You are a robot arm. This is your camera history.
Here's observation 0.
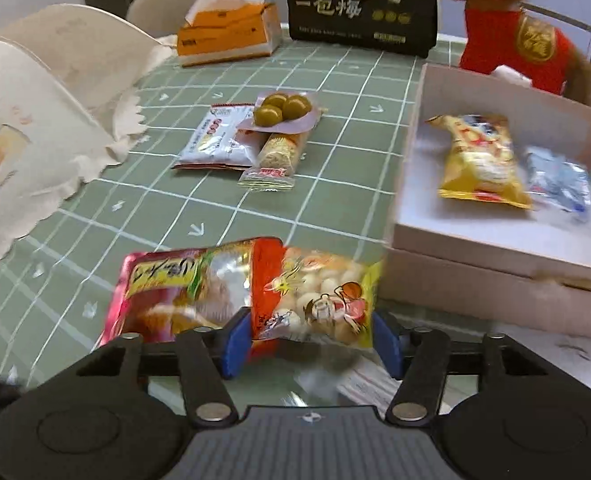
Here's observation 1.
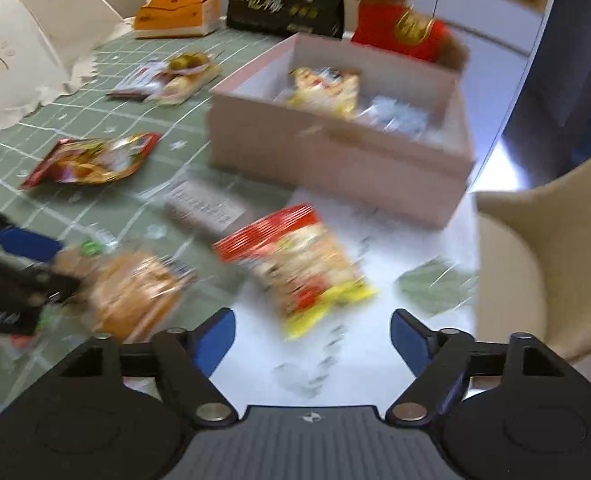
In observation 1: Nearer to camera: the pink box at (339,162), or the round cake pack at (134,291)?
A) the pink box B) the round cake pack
B)
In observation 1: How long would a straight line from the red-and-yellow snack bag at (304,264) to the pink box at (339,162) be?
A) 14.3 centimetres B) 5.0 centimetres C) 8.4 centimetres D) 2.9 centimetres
C)
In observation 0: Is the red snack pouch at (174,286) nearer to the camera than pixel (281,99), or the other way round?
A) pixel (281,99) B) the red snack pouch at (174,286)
B)
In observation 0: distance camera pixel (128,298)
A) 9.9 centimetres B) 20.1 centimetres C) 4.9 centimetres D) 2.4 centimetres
B)
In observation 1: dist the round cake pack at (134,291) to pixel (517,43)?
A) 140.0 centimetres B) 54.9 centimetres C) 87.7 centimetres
A)
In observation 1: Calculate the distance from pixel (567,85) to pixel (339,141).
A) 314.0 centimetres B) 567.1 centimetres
A)
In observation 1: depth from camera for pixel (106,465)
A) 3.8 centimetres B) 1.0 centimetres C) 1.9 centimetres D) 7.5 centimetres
A)
